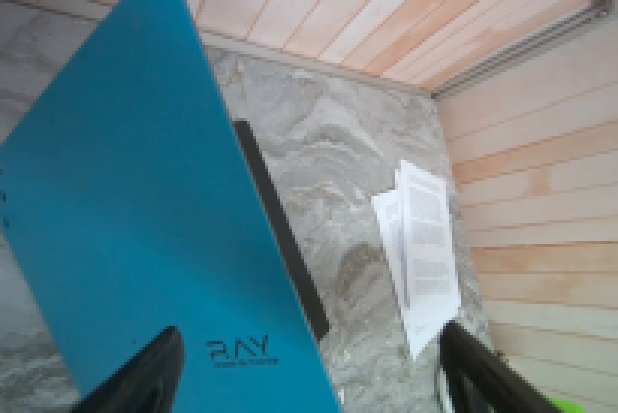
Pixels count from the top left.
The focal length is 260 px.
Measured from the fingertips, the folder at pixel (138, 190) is 11 cm away.
